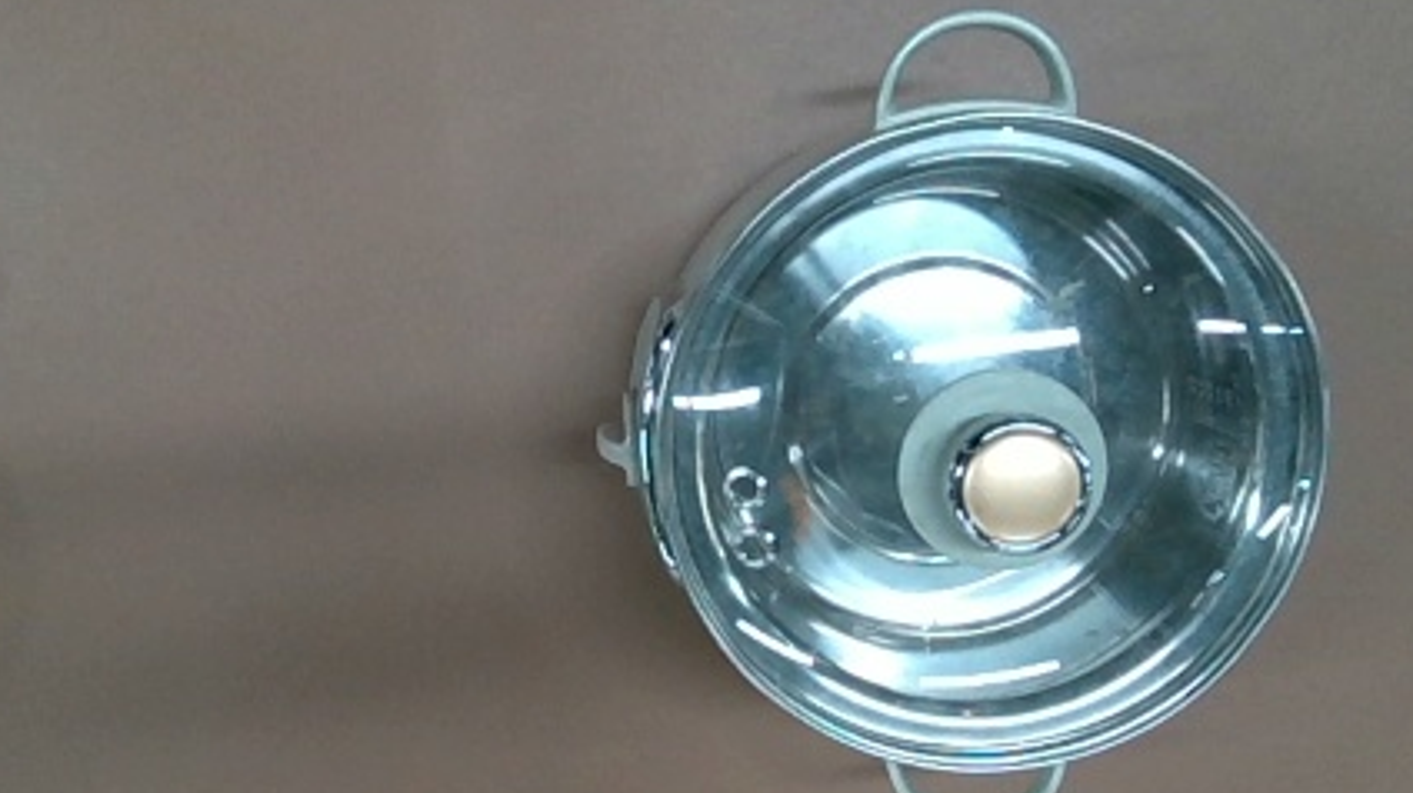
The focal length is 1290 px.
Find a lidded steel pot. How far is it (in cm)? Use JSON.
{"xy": [984, 474], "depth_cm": 41.5}
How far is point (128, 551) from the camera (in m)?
0.621
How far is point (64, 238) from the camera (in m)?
0.595
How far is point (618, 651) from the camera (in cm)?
62.0
